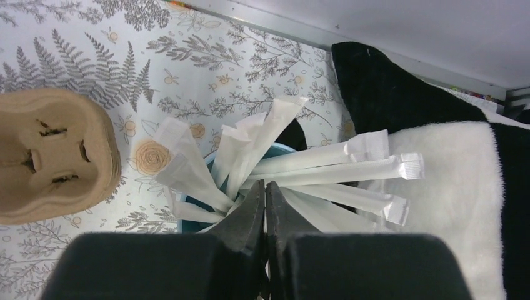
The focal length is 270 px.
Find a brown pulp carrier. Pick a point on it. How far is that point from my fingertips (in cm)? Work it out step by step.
Where the fingertips would meet: at (266, 186), depth ≈ 14.9 cm
Brown pulp carrier: at (52, 155), depth ≈ 25.1 cm
Ahead = object depth - fingertip depth = 25.1 - 14.9 = 10.2 cm
Right of the fingertips ≈ -20.1 cm
Down from the fingertips ≈ -1.6 cm
Straight-line distance = √(ahead² + right² + down²) = √(10.2² + (-20.1)² + (-1.6)²) = 22.6 cm
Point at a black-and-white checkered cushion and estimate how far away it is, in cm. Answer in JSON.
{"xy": [438, 188], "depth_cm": 23.6}
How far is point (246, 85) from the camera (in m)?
0.336
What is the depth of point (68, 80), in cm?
28.5
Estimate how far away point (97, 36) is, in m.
0.293
